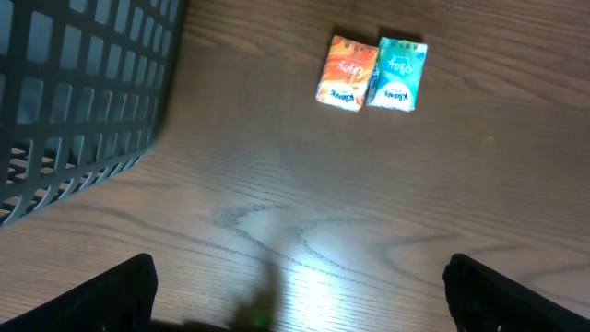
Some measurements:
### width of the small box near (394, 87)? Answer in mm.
50 millimetres

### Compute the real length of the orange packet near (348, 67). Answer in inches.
2.8 inches

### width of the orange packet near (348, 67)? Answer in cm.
5.0 centimetres

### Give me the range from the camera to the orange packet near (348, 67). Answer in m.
0.331 metres

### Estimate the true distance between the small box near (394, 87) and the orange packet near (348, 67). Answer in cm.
5.4 centimetres

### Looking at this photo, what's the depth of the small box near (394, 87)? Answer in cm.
32.7 centimetres

